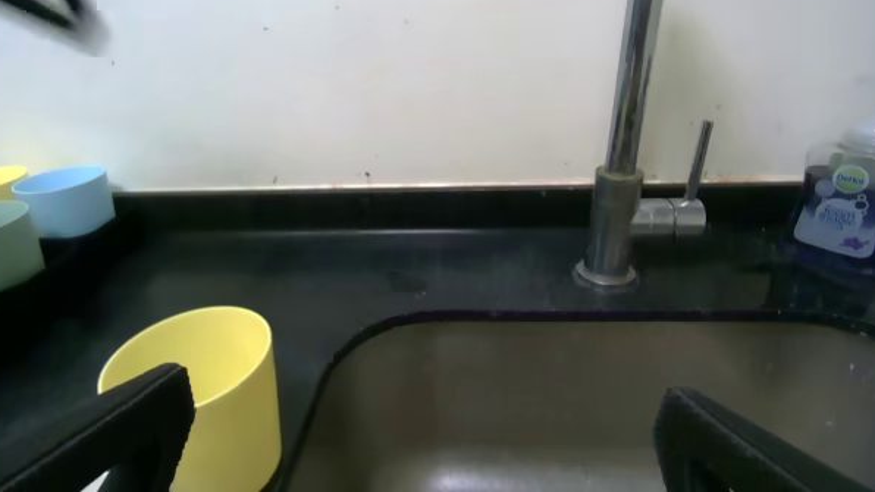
1. If the robot turned its wrist camera as little as possible so that the yellow cup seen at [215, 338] ended up dead centre, would it turn right or left?
Left
2. Does the left half of the photo contain more or less of the yellow cup than the right half?
More
3. Which side should I shove the faucet from, right or left, so it slides out of the frame across the more distant side edge?
Right
4. To push the faucet off the farther of the photo's left and right edges, which side of it do I poke, left or right?
Right
5. With image rows numbered from the top starting at zero, is the row number of the yellow cup larger than that of the faucet?
Yes
